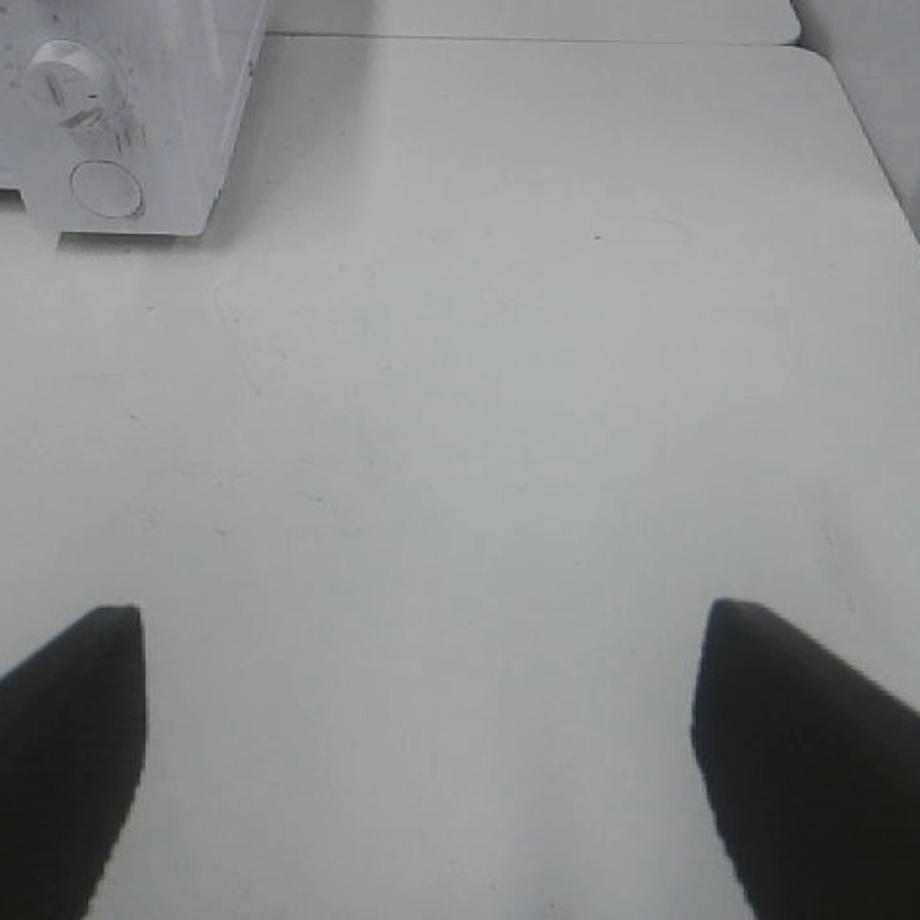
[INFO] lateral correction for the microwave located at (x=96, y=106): 14 centimetres left.
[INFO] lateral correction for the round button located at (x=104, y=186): 16 centimetres left.
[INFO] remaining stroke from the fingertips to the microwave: 37 centimetres.
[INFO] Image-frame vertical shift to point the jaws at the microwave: Up.
